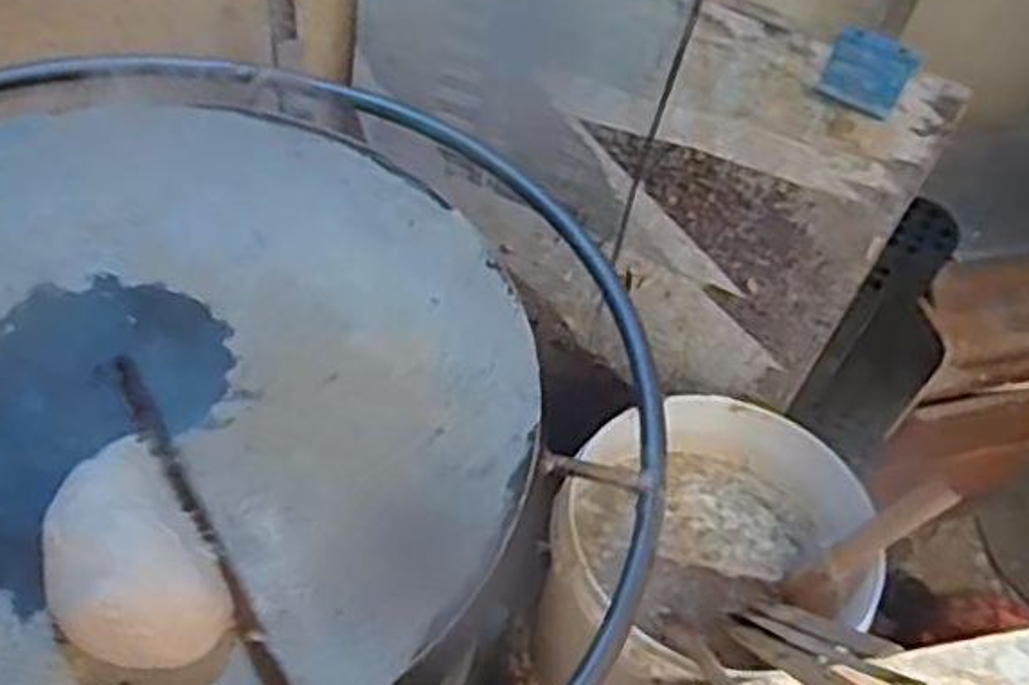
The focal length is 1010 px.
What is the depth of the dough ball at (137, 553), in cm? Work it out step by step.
Edge pixels: (75, 466), (193, 665)
Actual size ≈ 14.8 cm
Size in the image = √((193 − 75)² + (665 − 466)²) = 231 px
Distance from the camera = focal length × actual size / size in the image = 1010 × 14.8 / 231 = 64.7 cm
